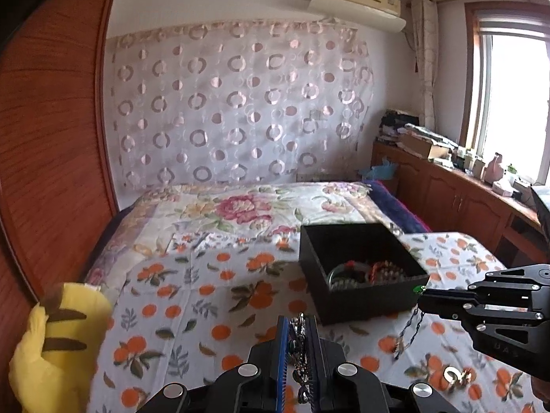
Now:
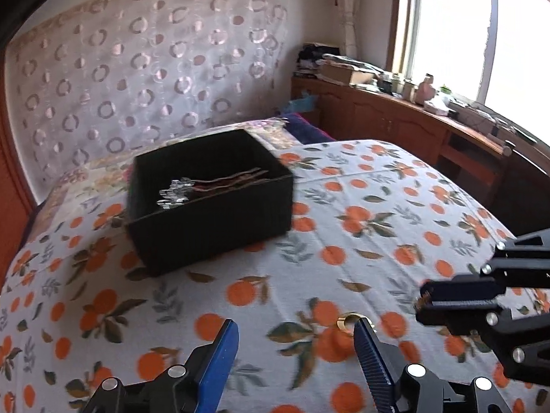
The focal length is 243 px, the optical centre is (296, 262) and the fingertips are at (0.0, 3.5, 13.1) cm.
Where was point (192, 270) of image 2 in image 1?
[353, 325]
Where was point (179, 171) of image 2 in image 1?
[335, 247]
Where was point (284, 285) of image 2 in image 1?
[411, 343]
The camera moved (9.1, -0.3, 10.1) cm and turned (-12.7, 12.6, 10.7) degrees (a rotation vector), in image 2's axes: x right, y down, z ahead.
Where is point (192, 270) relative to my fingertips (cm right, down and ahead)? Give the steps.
Same point in image 1: (353, 325)
Lens distortion: too large to triangulate
Estimated depth ≈ 17.6 cm
Right of the camera ≈ -8.0 cm
Down from the camera ≈ 0.6 cm
From the fingertips = (right, down, depth) − fingertips = (-8.0, 0.6, 17.6) − (0.0, 3.5, 13.1) = (-8.0, -2.9, 4.5) cm
Would the fingertips close on that exact spot? no
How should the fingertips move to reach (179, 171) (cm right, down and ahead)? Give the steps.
Same point in image 1: (335, 247)
Lens distortion: too large to triangulate
Estimated depth ≈ 22.5 cm
Right of the camera ≈ -12.5 cm
Down from the camera ≈ -9.6 cm
From the fingertips = (right, down, depth) − fingertips = (-12.5, -9.6, 22.5) − (0.0, 3.5, 13.1) = (-12.5, -13.1, 9.4) cm
Would the fingertips close on that exact spot? no
